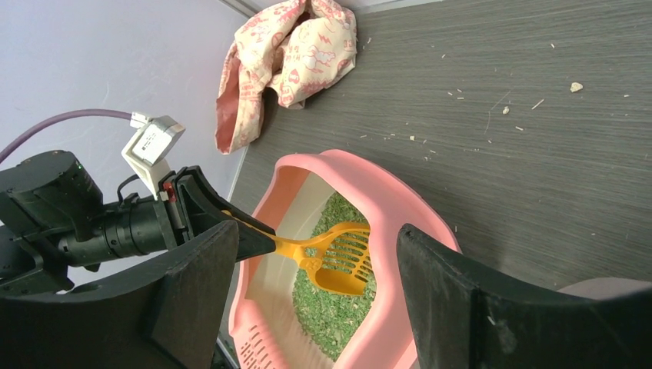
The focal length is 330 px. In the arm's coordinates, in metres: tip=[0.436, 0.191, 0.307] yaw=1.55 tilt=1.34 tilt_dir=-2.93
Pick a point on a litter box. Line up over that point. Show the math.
Litter box: at (274, 346)
Where the gripper would land: (511, 279)
Gap right in the picture ≈ -0.308 m
Gap up in the picture ≈ -0.073 m
Picture right, in the arm's axes = (cos(yaw), sin(yaw)) = (cos(1.55), sin(1.55)) = (0.021, 1.000)
Picture up, in the arm's axes = (-sin(yaw), cos(yaw)) = (-1.000, 0.021)
Move = gap right · picture right + gap up · picture up = -0.308 · (0.021, 1.000) + (-0.073) · (-1.000, 0.021) = (0.067, -0.310) m
New position = tip + move = (0.436, 0.191) + (0.067, -0.310) = (0.503, -0.119) m
Distance to move = √(0.067² + (-0.310)²) = 0.317 m
Lined up to begin with (within 0.02 m)? 0.317 ≥ 0.02, so no
